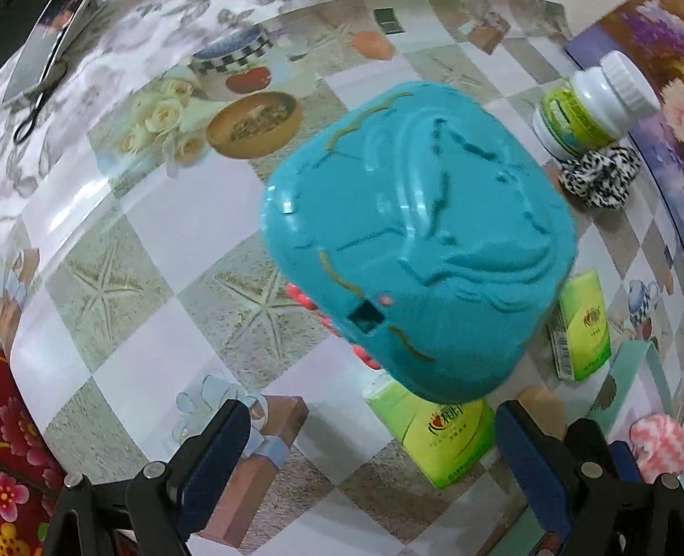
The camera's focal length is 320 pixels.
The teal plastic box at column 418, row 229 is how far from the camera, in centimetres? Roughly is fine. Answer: It's about 7 centimeters away.
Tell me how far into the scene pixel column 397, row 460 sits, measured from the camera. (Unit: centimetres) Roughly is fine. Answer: Roughly 14 centimeters from the viewpoint.
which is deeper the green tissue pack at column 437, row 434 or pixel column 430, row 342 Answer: The green tissue pack at column 437, row 434 is deeper.
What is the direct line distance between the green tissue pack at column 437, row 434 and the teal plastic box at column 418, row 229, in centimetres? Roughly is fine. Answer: I get 10 centimeters.
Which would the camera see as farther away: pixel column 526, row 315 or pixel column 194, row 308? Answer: It would be pixel column 194, row 308.
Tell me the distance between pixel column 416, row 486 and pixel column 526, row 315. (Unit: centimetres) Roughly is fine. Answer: approx 12 centimeters
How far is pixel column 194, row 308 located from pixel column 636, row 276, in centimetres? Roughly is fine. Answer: Around 35 centimeters.
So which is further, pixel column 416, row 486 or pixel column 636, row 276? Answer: Probably pixel column 636, row 276.
